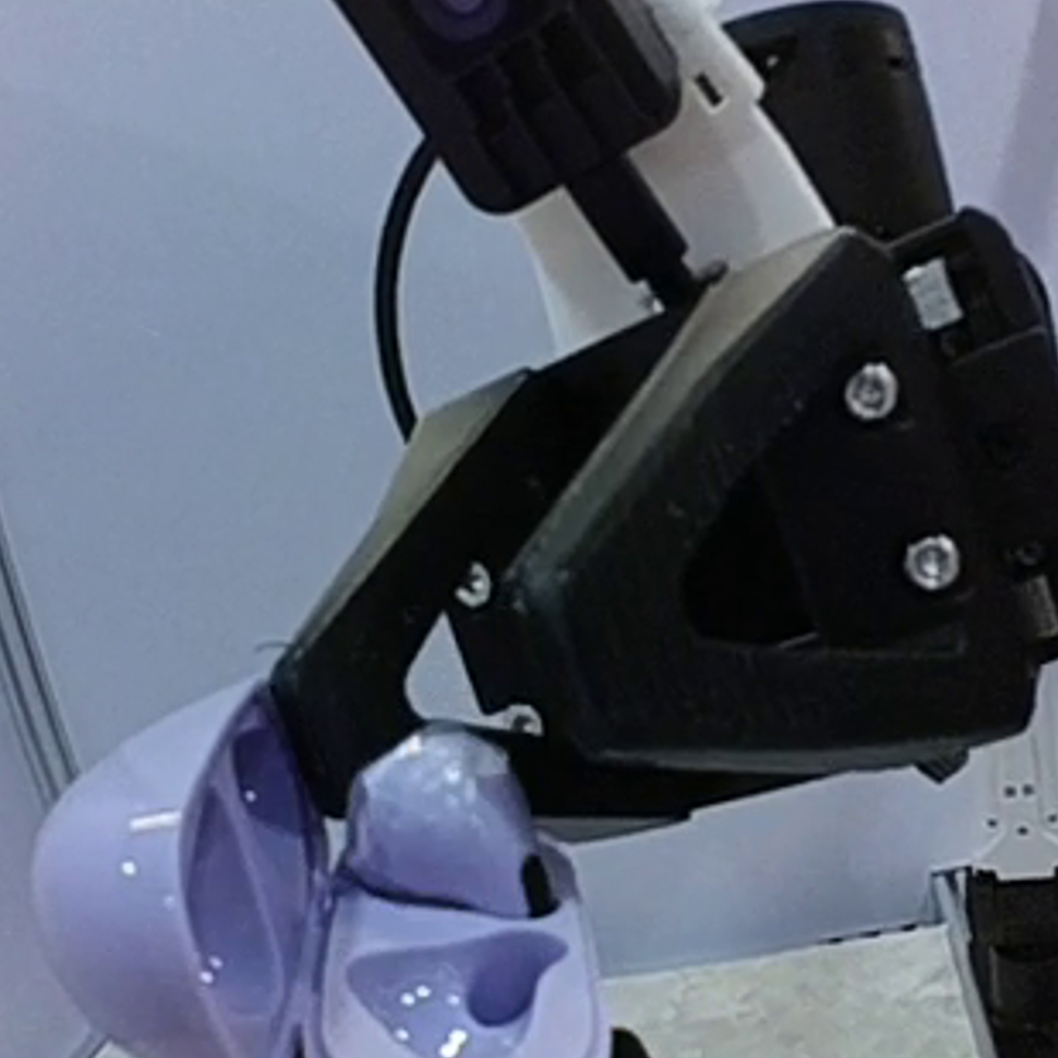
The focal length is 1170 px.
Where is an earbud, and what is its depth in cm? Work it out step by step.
Pixel: (443, 833)
Edges: (349, 803), (536, 831)
Apparent size = √((536 - 349)² + (831 - 803)²) = 189 px
Real size ≈ 1.5 cm
Distance = focal length · real size / apparent size = 1170 · 1.5 / 189 = 9.3 cm
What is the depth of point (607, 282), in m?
0.171
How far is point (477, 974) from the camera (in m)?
0.078
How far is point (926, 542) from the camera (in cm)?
13.0
